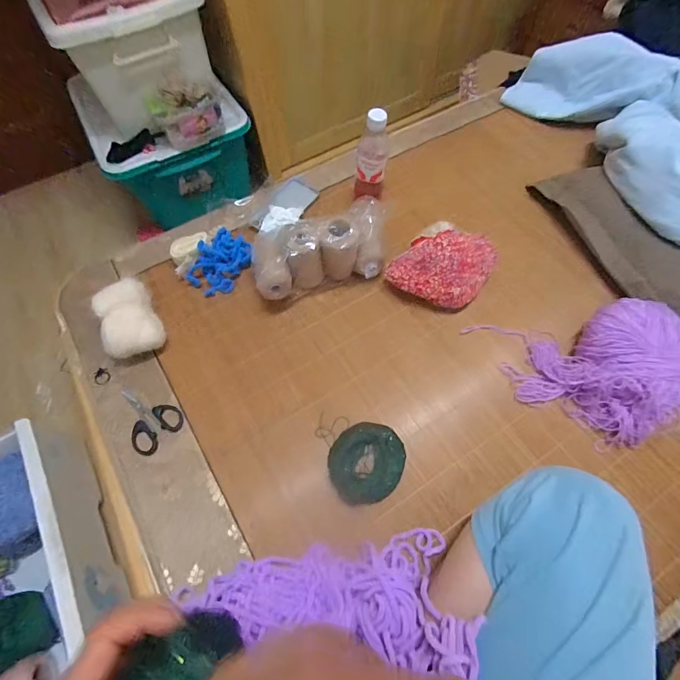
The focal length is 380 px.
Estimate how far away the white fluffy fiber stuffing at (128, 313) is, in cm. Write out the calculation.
Opposite edges: (117, 281), (139, 355)
Physical span across the line of sight ≈ 12.2 cm
Apparent span = √((139 − 117)² + (355 − 281)²) = 77 px
Distance = focal length × physical span / apparent span = 380 × 12.2 / 77 = 60.2 cm
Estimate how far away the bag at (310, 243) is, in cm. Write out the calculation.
Opposite edges: (251, 261), (383, 240)
Physical span across the line of sight ≈ 22.6 cm
Apparent span = √((383 − 251)² + (261 − 240)²) = 134 px
Distance = focal length × physical span / apparent span = 380 × 22.6 / 134 = 64.1 cm
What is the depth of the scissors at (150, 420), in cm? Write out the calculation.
Opposite edges: (138, 398), (138, 454)
Physical span across the line of sight ≈ 8.5 cm
Apparent span = 454 − 398 = 56 px
Distance = focal length × physical span / apparent span = 380 × 8.5 / 56 = 57.7 cm
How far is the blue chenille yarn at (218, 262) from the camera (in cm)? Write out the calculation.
Opposite edges: (245, 240), (205, 296)
Physical span across the line of sight ≈ 12.4 cm
Apparent span = √((245 − 205)² + (296 − 240)²) = 69 px
Distance = focal length × physical span / apparent span = 380 × 12.4 / 69 = 68.3 cm
